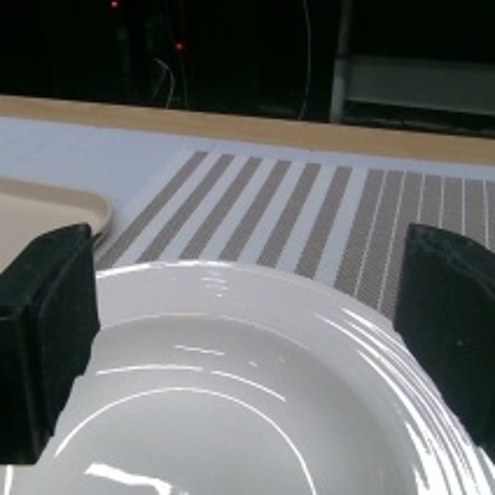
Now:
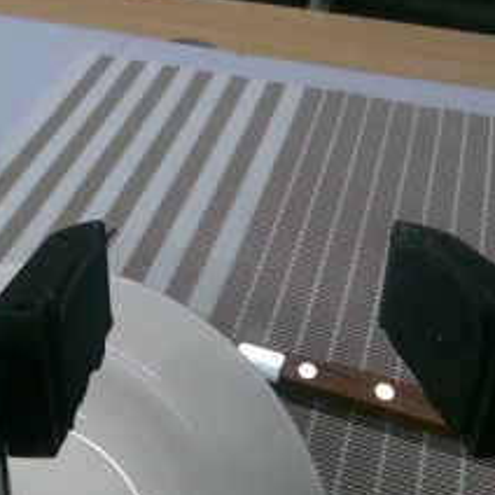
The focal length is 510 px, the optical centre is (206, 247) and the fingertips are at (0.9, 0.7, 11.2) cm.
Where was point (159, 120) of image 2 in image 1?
[254, 191]
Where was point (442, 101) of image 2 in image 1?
[483, 176]
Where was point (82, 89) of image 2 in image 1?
[186, 172]
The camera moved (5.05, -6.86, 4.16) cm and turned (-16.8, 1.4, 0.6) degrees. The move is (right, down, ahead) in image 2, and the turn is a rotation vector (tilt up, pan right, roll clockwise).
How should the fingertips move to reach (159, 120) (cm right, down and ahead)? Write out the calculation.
Match in image 1: (254, 191)
Lens distortion: small
Without the rotation = (254, 191) rotated by (16.8, -1.4, -0.6) degrees = (243, 30)
Disparity in y = 30 − 120 = -90 px
Pixels from centre = 30 − 247 = -217 px
Depth = (focal length × move down − pixels from centre × move ahead) ÷ disparity = (510 × (-6.86) − (-217) × 4.16) ÷ (-90) = (-3498.6 − (-902.72)) ÷ (-90) = -2595.88 ÷ (-90) = 28.8 cm
Right of the camera = (x − centre x) × depth ÷ focal length = (159 − 206) × 28.8 ÷ 510 = -2.7 cm
Down from the camera = (y − centre y) × depth ÷ focal length = (120 − 247) × 28.8 ÷ 510 = -7.2 cm
Offset = (right, down, depth) − fingertips = (-2.7, -7.2, 28.8) − (0.9, 0.7, 11.2) = (-3.6, -7.9, 17.6) cm
Between the fingers? no
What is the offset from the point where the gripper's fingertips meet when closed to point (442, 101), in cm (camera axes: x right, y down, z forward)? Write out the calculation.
Match in image 1: (483, 176)
Lens distortion: small
Without the rotation = (483, 176) rotated by (16.8, -1.4, -0.6) degrees = (489, 11)
Disparity in y = 11 − 101 = -90 px
Pixels from centre = 11 − 247 = -236 px
Depth = (focal length × move down − pixels from centre × move ahead) ÷ disparity = (510 × (-6.86) − (-236) × 4.16) ÷ (-90) = (-3498.6 − (-981.76)) ÷ (-90) = -2516.84 ÷ (-90) = 28.0 cm
Right of the camera ≈ 13.1 cm
Down from the camera ≈ -8.1 cm
Offset = (right, down, depth) − fingertips = (13.1, -8.1, 28.0) − (0.9, 0.7, 11.2) = (12.2, -8.8, 16.8) cm
Between the fingers? no
